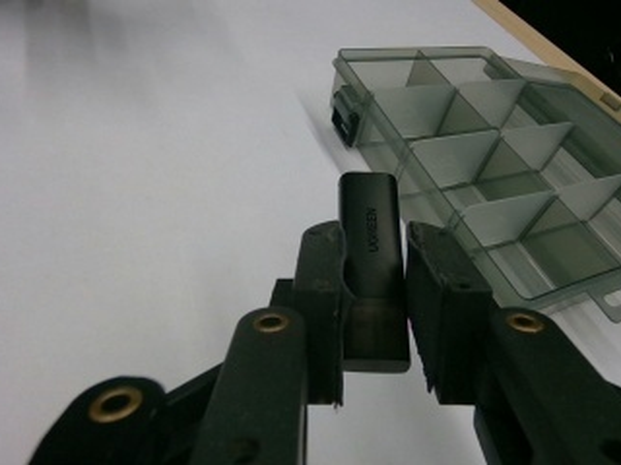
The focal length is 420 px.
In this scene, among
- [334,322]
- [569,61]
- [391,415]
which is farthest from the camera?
[569,61]

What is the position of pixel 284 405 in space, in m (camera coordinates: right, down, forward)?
(-0.003, 0.021, 0.052)

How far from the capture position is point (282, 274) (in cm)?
20.6

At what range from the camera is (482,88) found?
275 mm

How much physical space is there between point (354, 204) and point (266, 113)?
0.658ft

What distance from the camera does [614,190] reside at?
0.24 metres

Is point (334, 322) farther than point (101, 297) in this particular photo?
No

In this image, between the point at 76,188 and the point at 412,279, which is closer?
the point at 412,279

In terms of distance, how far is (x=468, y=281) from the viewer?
72 millimetres

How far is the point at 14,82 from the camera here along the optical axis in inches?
10.58

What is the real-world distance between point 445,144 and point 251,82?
0.15m

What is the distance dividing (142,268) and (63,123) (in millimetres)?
116

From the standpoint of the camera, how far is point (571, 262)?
0.21 meters

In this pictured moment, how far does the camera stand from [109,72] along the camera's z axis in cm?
28.9

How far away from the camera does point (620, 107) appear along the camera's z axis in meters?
0.35

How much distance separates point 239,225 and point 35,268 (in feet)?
0.30

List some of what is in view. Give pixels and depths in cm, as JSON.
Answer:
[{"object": "small black adapter", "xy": [371, 247], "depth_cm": 9.5}]

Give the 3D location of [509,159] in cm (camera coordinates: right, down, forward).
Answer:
(11.4, -4.2, 23.3)
